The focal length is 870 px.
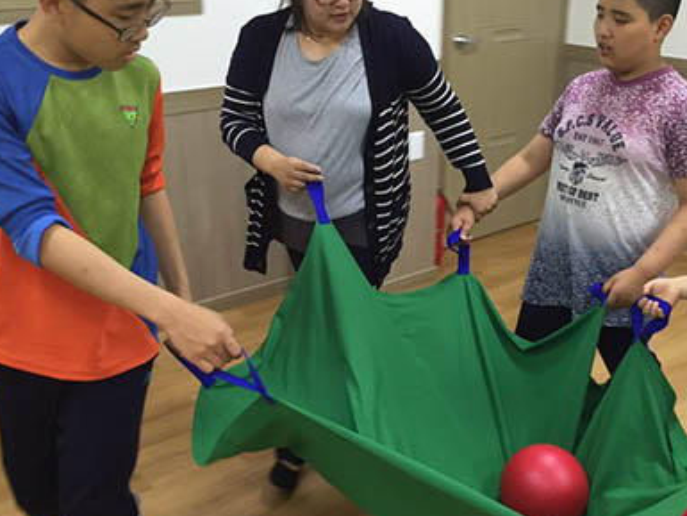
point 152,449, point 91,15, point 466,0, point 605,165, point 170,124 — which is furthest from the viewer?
point 466,0

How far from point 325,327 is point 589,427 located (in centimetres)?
59

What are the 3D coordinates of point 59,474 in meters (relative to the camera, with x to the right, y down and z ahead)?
(-0.45, 0.35, 1.40)

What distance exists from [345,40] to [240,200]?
1.38 m

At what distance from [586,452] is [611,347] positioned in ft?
0.79

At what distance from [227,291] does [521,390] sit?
159cm

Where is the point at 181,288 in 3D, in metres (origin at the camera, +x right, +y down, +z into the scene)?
(-0.30, 0.06, 1.59)

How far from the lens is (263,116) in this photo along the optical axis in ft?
6.37

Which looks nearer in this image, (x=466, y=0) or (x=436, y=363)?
(x=436, y=363)

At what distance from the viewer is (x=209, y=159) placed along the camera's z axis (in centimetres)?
307

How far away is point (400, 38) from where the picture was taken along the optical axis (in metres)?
1.88

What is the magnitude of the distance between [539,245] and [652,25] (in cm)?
52

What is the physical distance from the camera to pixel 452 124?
1.99 metres

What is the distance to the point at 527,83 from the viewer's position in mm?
4006

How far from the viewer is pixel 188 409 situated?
8.49 ft

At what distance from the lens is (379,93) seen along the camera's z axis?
1.87m

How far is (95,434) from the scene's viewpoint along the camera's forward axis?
4.53ft

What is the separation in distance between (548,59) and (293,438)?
2.98 metres

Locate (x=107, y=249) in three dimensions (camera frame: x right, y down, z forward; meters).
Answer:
(-0.37, -0.01, 1.37)

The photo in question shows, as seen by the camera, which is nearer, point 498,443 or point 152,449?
point 498,443

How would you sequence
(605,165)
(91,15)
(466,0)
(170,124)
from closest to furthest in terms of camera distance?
(91,15) < (605,165) < (170,124) < (466,0)

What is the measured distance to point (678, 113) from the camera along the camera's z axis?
5.37 feet
